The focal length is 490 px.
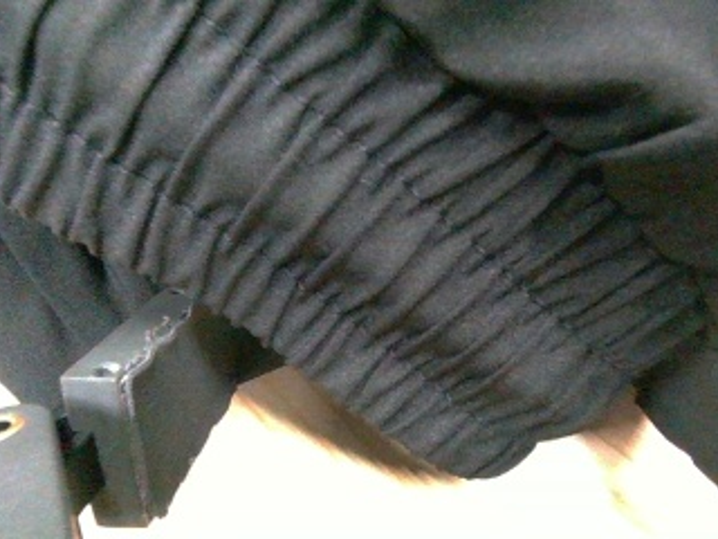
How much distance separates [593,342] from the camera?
0.251 feet

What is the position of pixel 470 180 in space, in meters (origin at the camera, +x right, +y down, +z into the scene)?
(0.015, -0.012, 0.066)

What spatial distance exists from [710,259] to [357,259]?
0.162 ft

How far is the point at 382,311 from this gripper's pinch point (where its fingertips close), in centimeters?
4.0

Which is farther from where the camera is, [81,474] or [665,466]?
[665,466]

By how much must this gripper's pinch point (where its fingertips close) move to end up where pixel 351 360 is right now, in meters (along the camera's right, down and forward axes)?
(-0.017, 0.008, -0.034)

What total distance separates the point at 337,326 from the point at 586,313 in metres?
0.039

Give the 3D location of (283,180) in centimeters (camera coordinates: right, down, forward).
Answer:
(-1.0, -1.2, 6.6)

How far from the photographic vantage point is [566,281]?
72 mm

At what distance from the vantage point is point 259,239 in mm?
71

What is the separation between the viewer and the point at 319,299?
7.4 cm

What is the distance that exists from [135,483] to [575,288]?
0.068 meters

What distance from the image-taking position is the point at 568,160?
6.5cm

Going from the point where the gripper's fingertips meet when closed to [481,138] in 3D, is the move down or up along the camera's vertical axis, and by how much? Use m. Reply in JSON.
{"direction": "up", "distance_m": 0.024}

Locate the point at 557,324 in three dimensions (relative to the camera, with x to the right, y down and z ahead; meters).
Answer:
(0.031, 0.009, 0.075)

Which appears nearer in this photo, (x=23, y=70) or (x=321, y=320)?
(x=23, y=70)

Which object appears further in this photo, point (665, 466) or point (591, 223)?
point (665, 466)

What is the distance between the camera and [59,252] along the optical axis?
10.0cm

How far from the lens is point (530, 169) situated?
0.065m

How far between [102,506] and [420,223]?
0.192ft

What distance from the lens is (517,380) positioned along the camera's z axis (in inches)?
2.99

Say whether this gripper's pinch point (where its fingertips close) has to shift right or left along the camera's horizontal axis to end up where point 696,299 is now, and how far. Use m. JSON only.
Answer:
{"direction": "right", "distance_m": 0.037}

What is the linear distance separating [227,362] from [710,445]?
0.263 ft

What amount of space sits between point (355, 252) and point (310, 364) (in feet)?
0.066

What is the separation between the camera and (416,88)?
0.203 ft
